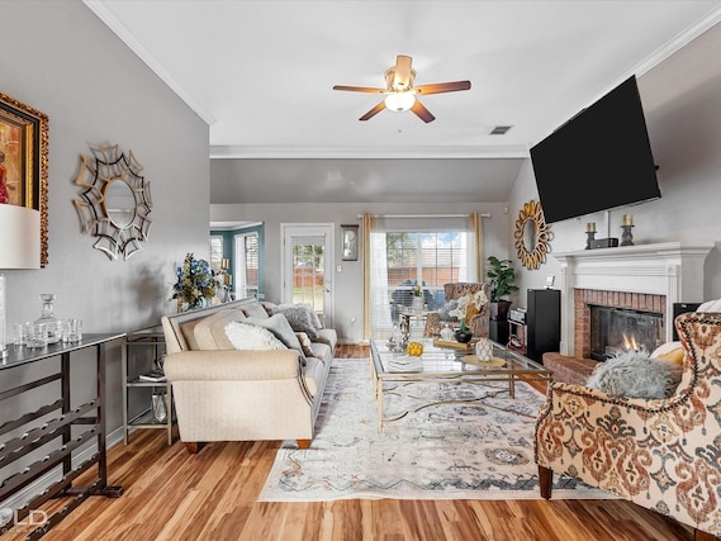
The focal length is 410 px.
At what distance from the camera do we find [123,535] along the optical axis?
192cm

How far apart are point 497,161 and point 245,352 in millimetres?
5162

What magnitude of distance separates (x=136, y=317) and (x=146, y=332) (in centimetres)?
27

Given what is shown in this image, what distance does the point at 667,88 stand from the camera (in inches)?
133

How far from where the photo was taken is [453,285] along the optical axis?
6359 millimetres

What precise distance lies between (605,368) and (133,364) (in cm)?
323

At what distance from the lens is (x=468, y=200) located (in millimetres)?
6967

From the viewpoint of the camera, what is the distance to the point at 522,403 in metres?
3.63

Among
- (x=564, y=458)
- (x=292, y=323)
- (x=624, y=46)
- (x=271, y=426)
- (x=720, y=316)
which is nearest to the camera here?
(x=720, y=316)

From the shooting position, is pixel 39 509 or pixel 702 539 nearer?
pixel 702 539

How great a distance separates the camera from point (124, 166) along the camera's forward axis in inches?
122

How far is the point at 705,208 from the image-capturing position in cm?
302

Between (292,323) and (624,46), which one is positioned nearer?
(624,46)

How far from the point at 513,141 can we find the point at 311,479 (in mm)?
5008

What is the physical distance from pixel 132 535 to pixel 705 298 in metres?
3.92

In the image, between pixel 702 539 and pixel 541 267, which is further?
pixel 541 267

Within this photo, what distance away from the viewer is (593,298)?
424cm

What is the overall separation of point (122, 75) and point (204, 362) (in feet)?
7.30

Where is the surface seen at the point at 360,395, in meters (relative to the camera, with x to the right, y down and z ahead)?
(0.00, 1.19, 3.90)

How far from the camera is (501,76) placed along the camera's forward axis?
3684 millimetres

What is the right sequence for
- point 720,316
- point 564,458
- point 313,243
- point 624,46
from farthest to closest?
point 313,243 → point 624,46 → point 564,458 → point 720,316

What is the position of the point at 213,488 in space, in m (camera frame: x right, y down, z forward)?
(-0.82, 1.22, 2.33)

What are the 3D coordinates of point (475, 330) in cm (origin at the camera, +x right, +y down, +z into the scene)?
(161, 83, 572)
